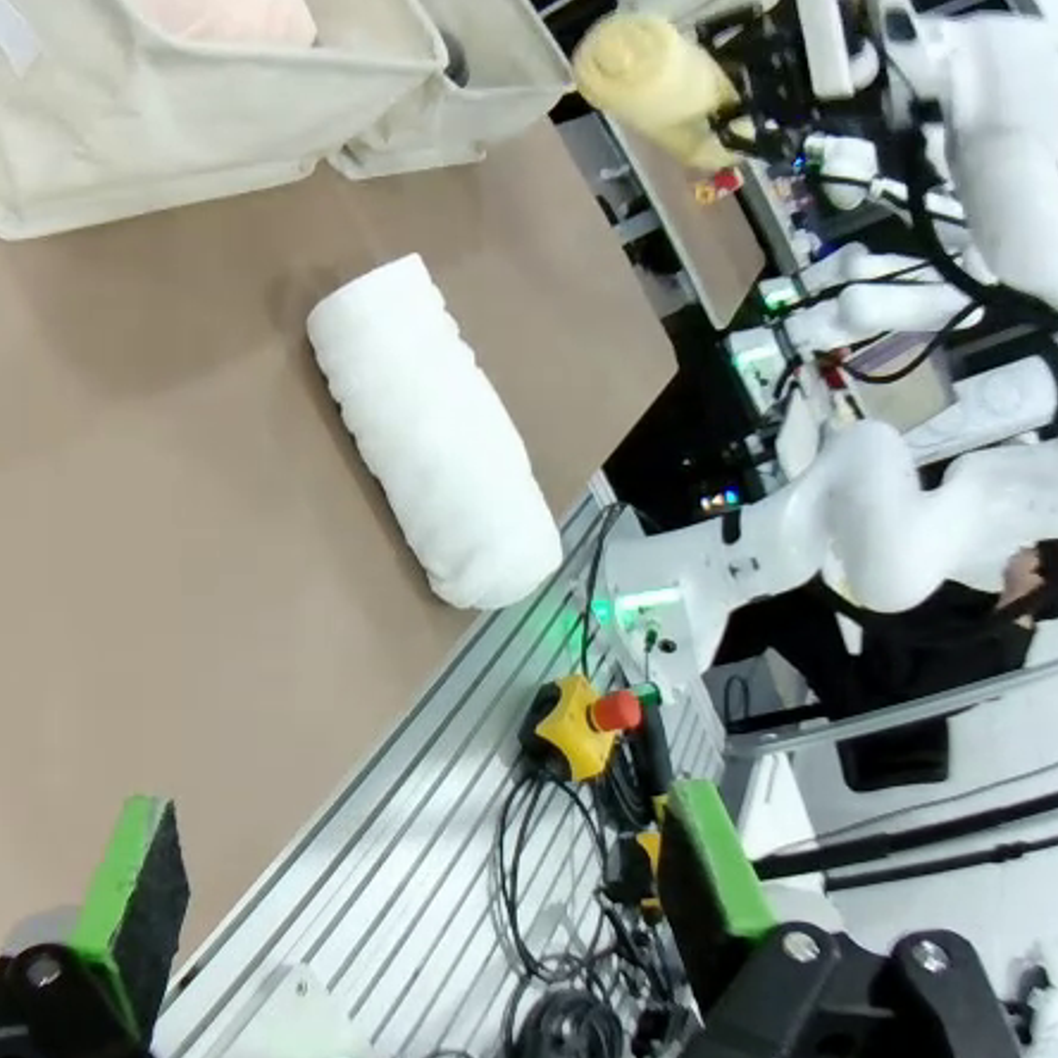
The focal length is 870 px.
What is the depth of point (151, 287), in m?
0.424
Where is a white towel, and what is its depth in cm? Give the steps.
Pixel: (432, 430)
Edge pixels: (353, 282), (522, 597)
Size in the image = √((522 - 353)² + (597 - 282)²) = 357 px
True size ≈ 20.6 cm
Depth = focal length × true size / size in the image = 870 × 20.6 / 357 = 50.2 cm
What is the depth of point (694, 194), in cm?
202.9
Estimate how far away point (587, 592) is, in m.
1.008
